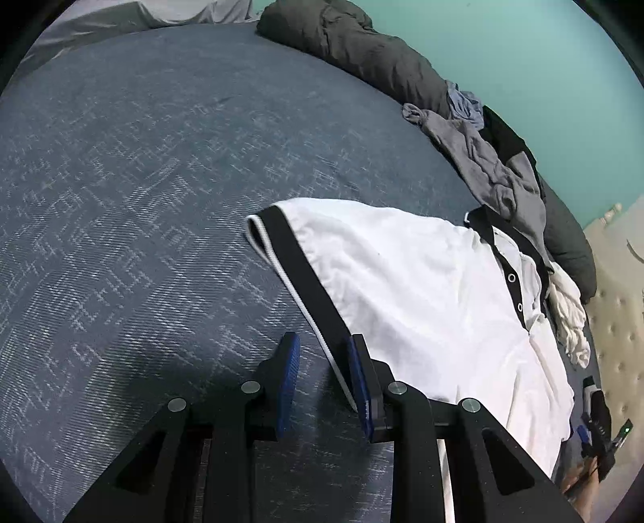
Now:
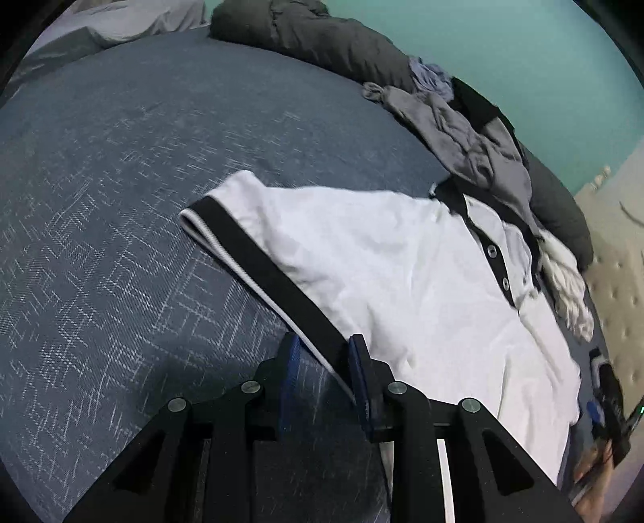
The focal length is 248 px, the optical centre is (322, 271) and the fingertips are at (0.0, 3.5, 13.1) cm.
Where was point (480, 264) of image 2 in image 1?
[501, 288]
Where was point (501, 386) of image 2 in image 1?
[511, 398]
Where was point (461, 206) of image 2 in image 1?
[489, 235]
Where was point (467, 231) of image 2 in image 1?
[493, 258]
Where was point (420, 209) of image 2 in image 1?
[459, 233]
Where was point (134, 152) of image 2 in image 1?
[220, 142]
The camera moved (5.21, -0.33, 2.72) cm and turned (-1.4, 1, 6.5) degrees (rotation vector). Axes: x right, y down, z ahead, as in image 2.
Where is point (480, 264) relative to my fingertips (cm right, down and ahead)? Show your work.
Match in image 1: (501, 288)
Lens distortion: too large to triangulate
Estimated depth ≈ 24.2 cm
Right of the camera ≈ 18.1 cm
Down from the camera ≈ -0.9 cm
From the fingertips = (right, down, depth) − fingertips = (18.1, -0.9, 24.2) − (0.0, 3.5, 13.1) = (18.1, -4.4, 11.1) cm
Would the fingertips close on that exact spot? no
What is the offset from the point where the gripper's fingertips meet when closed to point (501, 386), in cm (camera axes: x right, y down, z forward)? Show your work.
Match in image 1: (511, 398)
Lens distortion: too large to triangulate
Estimated depth ≈ 17.2 cm
Right of the camera ≈ 17.1 cm
Down from the camera ≈ 11.0 cm
From the fingertips = (right, down, depth) − fingertips = (17.1, 11.0, 17.2) − (0.0, 3.5, 13.1) = (17.1, 7.5, 4.1) cm
Would the fingertips close on that exact spot? no
